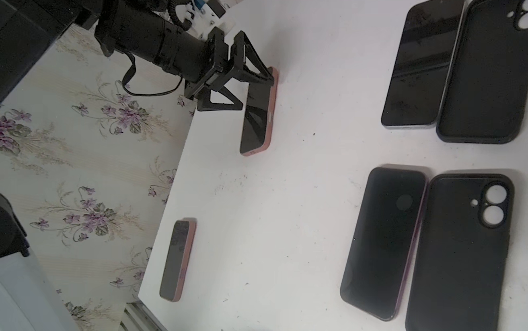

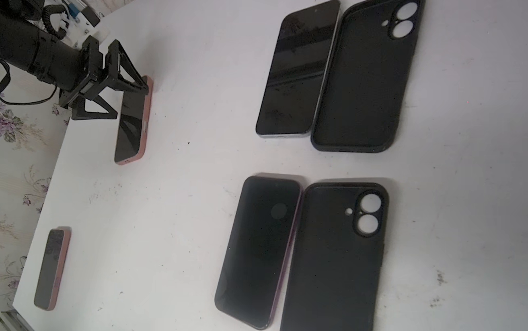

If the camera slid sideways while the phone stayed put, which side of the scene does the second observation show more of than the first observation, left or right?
right
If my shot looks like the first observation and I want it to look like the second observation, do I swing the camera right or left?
right
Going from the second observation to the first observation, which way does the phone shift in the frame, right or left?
right
